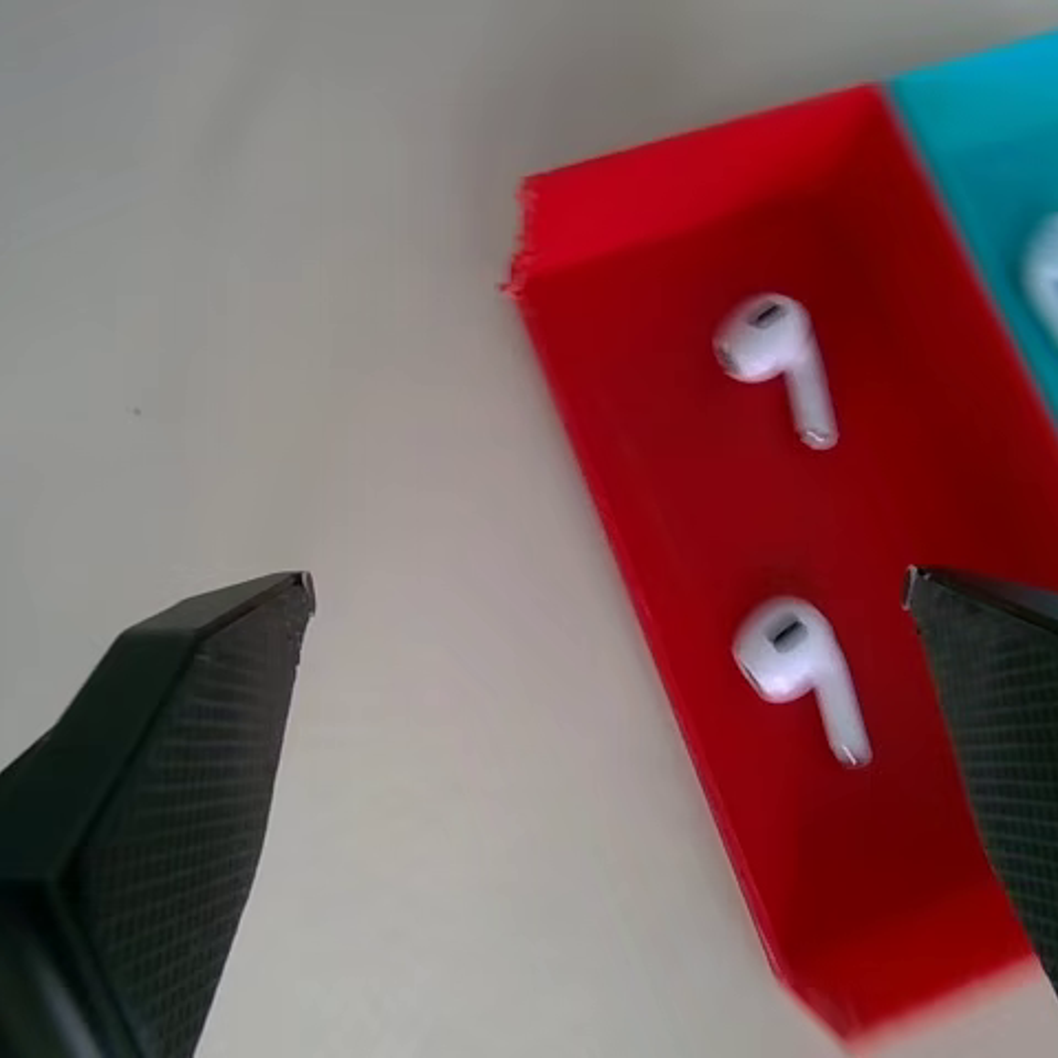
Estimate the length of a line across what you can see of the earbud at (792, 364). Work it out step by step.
Physical span ≈ 3.8 cm
Edge pixels: (734, 312), (830, 399)
Span in the image = √((830 - 734)² + (399 - 312)²) = 130 px
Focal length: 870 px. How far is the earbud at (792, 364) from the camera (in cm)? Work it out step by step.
Distance = focal length × physical span / span in the image = 870 × 3.8 / 130 = 25.4 cm
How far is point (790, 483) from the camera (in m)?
0.251
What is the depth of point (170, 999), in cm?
6.7
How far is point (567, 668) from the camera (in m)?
0.232
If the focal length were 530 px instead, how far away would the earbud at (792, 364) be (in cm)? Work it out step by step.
Distance = focal length × physical span / span in the image = 530 × 3.8 / 130 = 15.5 cm
